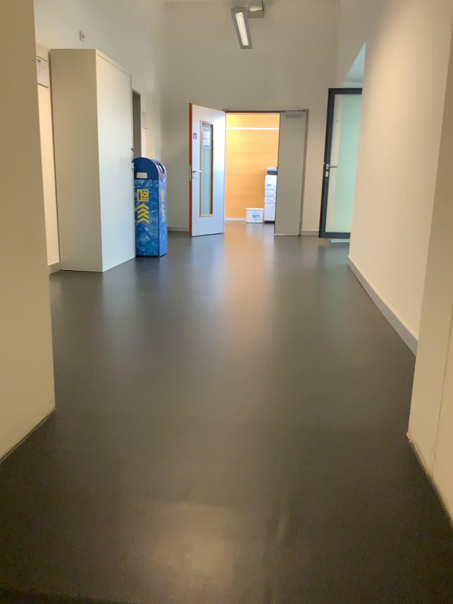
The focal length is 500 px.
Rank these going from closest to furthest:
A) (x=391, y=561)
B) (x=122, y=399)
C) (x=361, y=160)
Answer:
1. (x=391, y=561)
2. (x=122, y=399)
3. (x=361, y=160)

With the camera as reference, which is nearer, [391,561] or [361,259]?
[391,561]

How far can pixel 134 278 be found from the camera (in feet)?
14.3

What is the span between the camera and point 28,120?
57.4 inches

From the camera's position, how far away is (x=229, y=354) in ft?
8.01

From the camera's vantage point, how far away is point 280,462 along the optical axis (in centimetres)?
148

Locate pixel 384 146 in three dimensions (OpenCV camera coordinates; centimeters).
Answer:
(116, -109, 367)

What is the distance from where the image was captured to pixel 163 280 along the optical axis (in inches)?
167

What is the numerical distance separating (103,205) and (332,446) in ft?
11.8

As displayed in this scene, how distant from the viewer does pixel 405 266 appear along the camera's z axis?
268 cm

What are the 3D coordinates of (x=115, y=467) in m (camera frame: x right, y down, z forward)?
(-0.31, 0.49, 1.42)

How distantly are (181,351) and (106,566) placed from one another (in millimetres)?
1428

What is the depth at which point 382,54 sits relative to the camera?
3.68 meters

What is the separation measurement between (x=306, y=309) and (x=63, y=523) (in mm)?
2360

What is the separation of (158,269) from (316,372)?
2860mm

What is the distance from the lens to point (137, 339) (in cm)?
263

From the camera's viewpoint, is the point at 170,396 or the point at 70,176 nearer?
the point at 170,396

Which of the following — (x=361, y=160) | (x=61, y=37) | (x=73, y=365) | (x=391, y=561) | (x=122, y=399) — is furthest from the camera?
(x=61, y=37)

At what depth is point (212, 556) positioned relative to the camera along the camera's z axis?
110cm

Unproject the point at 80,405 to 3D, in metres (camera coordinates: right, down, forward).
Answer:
(-0.53, 0.40, 1.82)

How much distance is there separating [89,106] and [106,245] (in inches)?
48.5

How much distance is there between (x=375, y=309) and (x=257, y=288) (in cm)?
96
